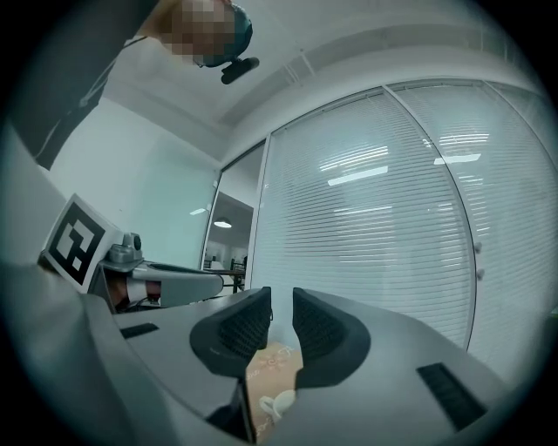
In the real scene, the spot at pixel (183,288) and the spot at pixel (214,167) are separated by 1970 mm, point to point.
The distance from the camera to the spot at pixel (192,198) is 1399 mm.
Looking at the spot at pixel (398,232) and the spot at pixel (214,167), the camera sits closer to the spot at pixel (398,232).
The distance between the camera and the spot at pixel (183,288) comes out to 105 mm.
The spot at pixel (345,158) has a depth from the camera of 660 mm.
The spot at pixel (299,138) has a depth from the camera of 949 mm.
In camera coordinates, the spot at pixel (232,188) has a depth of 1976 mm.
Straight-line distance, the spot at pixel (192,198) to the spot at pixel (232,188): 695 mm.
